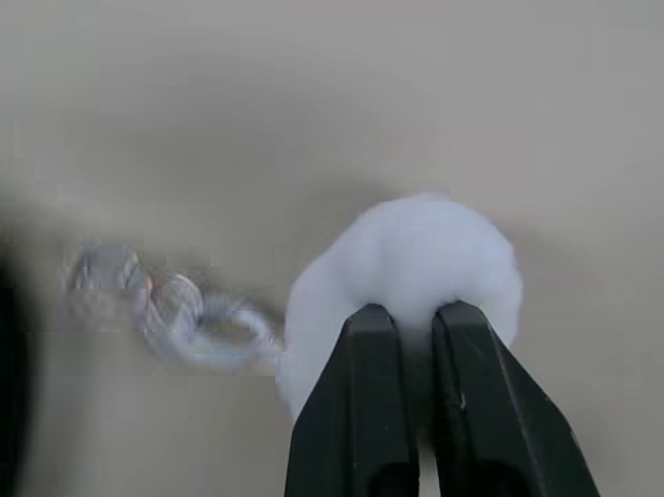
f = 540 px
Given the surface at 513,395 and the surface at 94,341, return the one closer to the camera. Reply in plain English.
Looking at the surface at 513,395 and the surface at 94,341, the camera sits closer to the surface at 513,395.

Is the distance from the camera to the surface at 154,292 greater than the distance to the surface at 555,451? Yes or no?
yes

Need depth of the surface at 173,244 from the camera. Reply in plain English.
The depth of the surface at 173,244 is 14.6 centimeters.

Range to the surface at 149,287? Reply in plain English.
In this image, the depth of the surface at 149,287 is roughly 14.2 centimeters.

